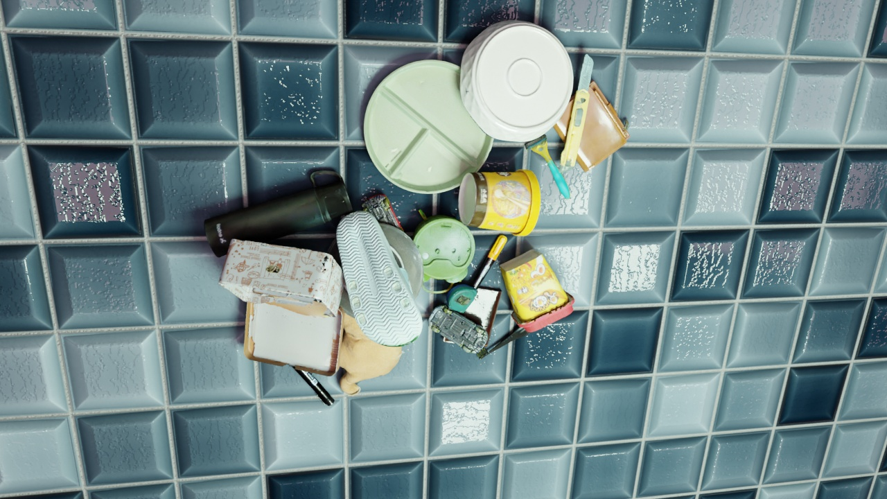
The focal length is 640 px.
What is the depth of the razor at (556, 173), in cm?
117.0
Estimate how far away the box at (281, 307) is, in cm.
108.7
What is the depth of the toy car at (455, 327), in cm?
122.1
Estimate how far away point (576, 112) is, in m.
1.11
